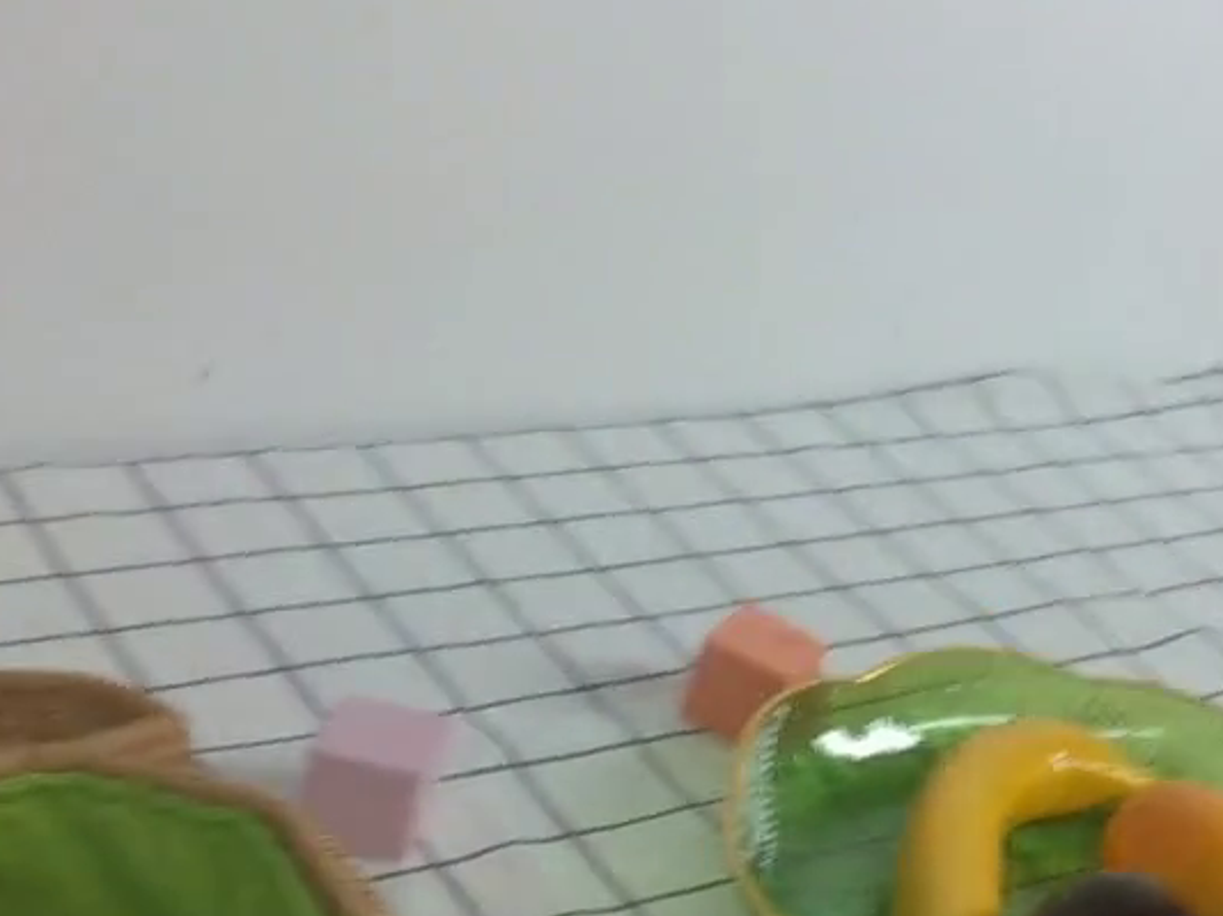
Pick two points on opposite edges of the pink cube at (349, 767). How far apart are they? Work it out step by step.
True size ≈ 3.6 cm
Opposite edges: (309, 752), (423, 795)
Apparent size = sqrt((423 - 309)^2 + (795 - 752)^2) = 122 px
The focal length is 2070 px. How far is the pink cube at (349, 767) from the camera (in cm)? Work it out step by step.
Depth = focal length * true size / apparent size = 2070 * 3.6 / 122 = 61.1 cm
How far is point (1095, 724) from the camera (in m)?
0.770
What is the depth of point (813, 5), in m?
0.887
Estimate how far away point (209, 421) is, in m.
0.842
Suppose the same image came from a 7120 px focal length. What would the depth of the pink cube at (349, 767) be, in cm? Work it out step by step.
Depth = focal length * true size / apparent size = 7120 * 3.6 / 122 = 210.1 cm
